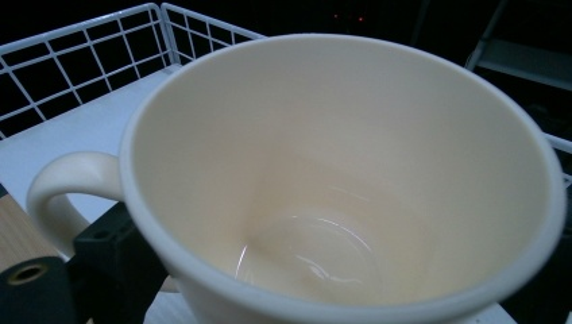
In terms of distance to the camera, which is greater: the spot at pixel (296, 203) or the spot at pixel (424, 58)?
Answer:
spot at pixel (296, 203)
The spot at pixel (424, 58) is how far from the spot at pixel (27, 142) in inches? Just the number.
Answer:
9
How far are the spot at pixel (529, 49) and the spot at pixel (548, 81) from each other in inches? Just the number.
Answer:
11
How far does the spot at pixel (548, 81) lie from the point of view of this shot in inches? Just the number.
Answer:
47
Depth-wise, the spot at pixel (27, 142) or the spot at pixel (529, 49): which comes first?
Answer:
spot at pixel (27, 142)
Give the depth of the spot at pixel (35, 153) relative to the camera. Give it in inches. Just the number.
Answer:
7
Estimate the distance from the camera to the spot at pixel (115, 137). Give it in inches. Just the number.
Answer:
8
